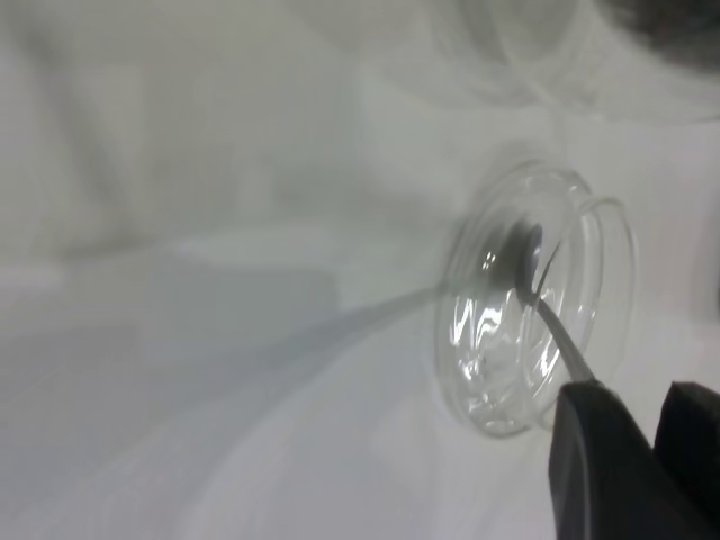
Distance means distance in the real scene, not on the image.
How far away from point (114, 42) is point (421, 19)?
8.1 cm

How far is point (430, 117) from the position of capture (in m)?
0.178

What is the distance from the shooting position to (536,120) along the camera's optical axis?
0.217m

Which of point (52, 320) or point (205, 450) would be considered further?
point (205, 450)

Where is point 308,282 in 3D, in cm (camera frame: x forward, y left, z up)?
(15.8, 1.4, -0.1)

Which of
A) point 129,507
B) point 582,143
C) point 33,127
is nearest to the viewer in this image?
point 33,127

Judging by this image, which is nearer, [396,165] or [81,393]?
[81,393]

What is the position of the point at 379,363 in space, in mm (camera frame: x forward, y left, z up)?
(184, -3, -23)

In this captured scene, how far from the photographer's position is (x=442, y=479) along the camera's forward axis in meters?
0.220

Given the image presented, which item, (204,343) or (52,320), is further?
(204,343)

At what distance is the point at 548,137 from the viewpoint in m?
0.225

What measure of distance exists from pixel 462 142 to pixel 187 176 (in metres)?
0.088

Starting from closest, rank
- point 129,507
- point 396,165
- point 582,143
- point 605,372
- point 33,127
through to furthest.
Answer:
1. point 33,127
2. point 129,507
3. point 396,165
4. point 582,143
5. point 605,372

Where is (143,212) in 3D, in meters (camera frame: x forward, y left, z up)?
(0.124, 0.040, 0.012)

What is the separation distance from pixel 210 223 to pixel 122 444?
0.045 m

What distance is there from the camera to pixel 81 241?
11.7cm

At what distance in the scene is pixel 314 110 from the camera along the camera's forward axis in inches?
5.86

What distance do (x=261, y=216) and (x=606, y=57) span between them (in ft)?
0.527

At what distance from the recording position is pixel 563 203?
241 millimetres

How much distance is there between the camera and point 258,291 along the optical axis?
147 mm

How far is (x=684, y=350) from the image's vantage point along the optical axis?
38.1cm

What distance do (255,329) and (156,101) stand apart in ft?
0.170

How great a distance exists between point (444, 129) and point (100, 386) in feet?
0.354
